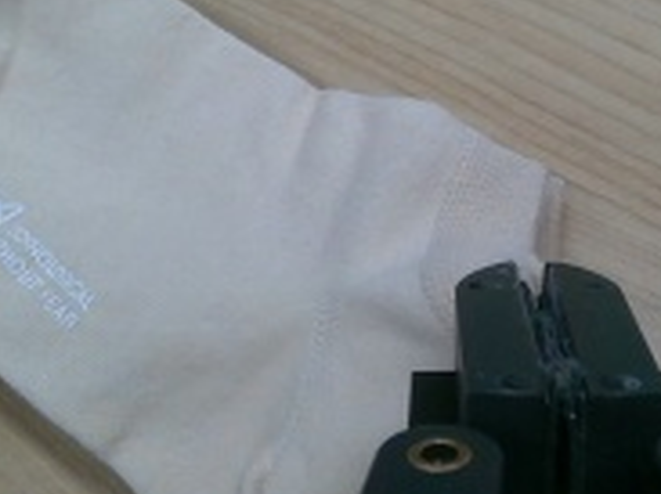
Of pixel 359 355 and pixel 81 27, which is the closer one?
pixel 359 355

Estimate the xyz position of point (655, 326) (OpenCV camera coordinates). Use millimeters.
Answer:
(60, 15, 136)

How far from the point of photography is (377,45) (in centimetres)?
19.8

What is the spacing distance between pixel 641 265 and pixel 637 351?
69mm

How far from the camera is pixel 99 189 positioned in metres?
0.181

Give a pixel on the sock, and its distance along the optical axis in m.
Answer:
[121,250], 0.171 m

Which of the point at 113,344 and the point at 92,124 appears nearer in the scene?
the point at 113,344

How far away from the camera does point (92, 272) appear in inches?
6.65

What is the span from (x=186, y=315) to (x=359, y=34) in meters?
0.089

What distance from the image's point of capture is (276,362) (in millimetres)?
142

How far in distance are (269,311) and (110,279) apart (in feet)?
0.121

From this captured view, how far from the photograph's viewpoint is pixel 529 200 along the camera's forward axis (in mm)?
143

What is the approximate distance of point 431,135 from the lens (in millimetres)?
162

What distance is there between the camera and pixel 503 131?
0.171 metres

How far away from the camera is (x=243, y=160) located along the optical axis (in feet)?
0.579

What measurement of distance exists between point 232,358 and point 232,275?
0.020 m

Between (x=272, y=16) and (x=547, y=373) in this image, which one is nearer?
(x=547, y=373)

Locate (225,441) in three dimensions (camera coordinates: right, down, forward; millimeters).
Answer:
(-17, 33, 135)
